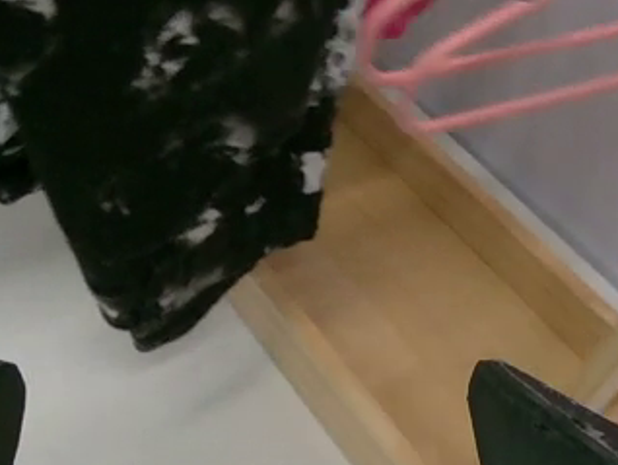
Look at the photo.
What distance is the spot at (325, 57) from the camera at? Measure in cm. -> roughly 40.2 cm
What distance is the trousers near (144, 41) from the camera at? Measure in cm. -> roughly 30.8 cm
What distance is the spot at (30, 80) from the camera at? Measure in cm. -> roughly 28.3 cm
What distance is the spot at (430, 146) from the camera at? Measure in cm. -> roughly 70.2 cm
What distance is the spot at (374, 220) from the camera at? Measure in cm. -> roughly 68.1 cm
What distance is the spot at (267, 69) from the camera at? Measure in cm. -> roughly 37.1 cm
